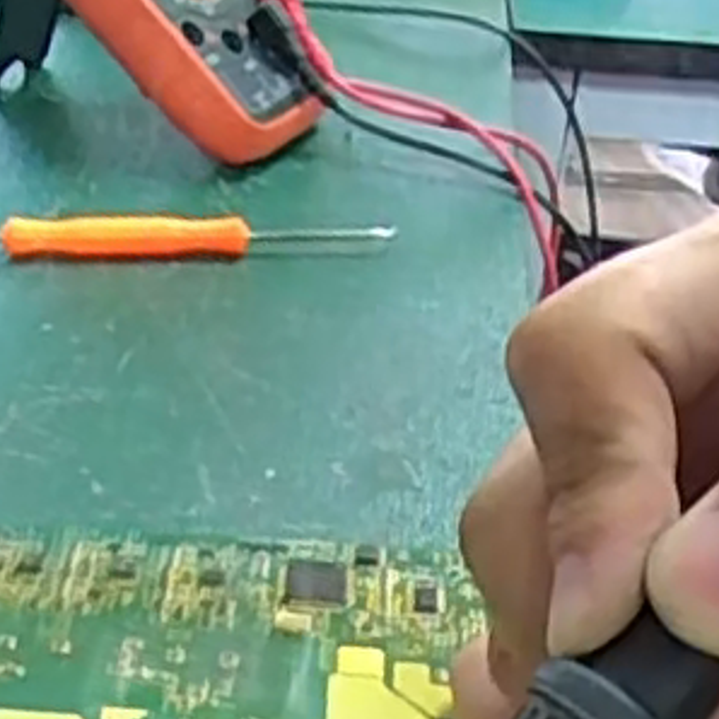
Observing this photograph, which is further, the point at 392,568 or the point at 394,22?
the point at 394,22

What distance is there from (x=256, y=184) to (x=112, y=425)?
16.4 cm

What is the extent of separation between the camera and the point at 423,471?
14.60 inches

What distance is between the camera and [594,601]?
181 mm

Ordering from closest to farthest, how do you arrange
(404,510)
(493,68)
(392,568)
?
(392,568), (404,510), (493,68)

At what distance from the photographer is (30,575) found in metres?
0.272

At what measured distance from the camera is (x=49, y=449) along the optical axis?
36.9cm

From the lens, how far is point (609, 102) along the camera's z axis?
0.728 metres

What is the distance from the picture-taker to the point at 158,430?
1.240 ft

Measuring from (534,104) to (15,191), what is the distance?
0.273 meters

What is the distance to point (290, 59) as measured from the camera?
534mm

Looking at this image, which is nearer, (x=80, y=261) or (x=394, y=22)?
(x=80, y=261)

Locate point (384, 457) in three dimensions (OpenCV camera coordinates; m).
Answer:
(0.007, 0.026, 0.375)

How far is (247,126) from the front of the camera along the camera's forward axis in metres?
0.516

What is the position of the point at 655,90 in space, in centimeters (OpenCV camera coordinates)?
(14.6, -13.3, 72.2)

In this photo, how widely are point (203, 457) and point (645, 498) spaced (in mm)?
202

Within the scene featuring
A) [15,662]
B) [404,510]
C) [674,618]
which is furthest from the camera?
[404,510]

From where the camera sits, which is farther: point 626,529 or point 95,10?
point 95,10

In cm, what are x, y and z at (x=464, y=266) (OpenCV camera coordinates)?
(3.5, -3.1, 47.8)

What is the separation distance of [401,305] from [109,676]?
0.220 meters

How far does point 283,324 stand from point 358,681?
7.53 inches

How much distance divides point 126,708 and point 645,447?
109 millimetres

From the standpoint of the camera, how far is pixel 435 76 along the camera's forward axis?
64.5cm
